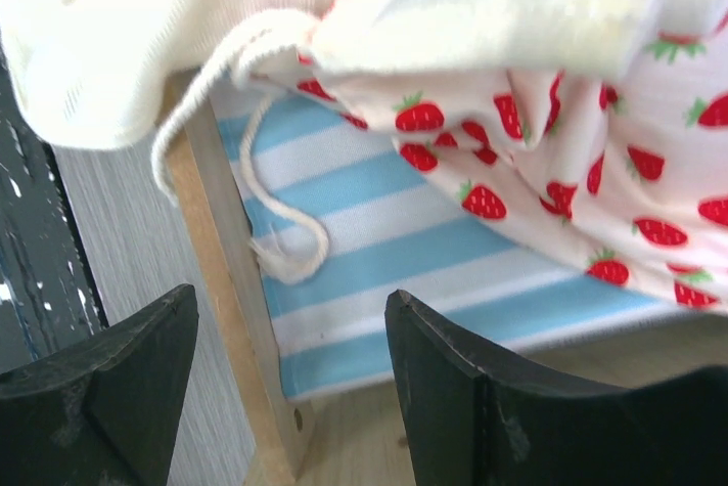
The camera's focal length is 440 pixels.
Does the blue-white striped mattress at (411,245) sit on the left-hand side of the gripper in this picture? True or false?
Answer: false
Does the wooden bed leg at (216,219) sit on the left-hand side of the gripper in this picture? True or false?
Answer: true
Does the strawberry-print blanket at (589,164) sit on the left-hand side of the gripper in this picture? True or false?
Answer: false
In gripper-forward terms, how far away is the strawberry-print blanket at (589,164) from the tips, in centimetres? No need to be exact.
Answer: about 4 centimetres
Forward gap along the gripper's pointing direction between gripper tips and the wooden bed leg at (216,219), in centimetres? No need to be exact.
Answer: about 4 centimetres
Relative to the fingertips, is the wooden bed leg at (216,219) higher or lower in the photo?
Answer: higher
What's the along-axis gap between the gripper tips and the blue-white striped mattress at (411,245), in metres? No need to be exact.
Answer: about 0.05 metres
